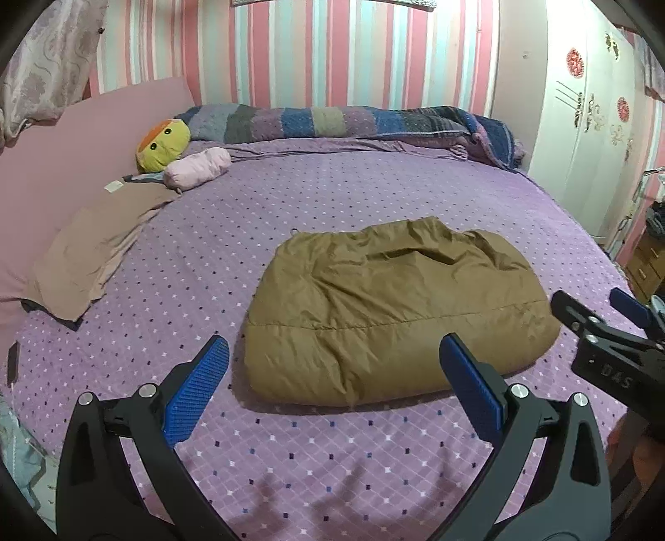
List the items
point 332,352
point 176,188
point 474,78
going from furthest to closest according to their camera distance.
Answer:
point 474,78
point 176,188
point 332,352

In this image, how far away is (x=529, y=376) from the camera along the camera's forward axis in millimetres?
320

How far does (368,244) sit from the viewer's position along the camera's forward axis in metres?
0.419

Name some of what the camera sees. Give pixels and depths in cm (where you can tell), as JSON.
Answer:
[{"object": "purple dotted bed", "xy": [374, 195], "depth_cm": 81.1}, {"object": "tan cloth", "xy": [96, 245]}, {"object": "pink roll", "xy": [195, 167], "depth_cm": 86.8}, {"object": "yellow plush toy", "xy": [163, 144], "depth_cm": 92.6}]

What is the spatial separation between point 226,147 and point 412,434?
133.3 cm

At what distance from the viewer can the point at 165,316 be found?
16.62 inches

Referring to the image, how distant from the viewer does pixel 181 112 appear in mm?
1235

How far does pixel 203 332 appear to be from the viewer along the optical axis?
402 millimetres

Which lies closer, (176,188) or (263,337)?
(263,337)

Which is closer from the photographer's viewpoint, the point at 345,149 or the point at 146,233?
the point at 146,233

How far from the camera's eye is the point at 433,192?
2.789ft

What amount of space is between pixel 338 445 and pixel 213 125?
4.758ft

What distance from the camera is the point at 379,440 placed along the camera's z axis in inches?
10.93

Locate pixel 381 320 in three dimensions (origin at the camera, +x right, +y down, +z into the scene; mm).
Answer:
(62, 70, 310)

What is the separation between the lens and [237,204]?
0.759 m

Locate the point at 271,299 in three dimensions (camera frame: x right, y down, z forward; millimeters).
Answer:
(-83, 47, 335)

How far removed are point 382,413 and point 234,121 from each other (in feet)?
4.682

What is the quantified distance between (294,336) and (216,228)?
1.611 feet
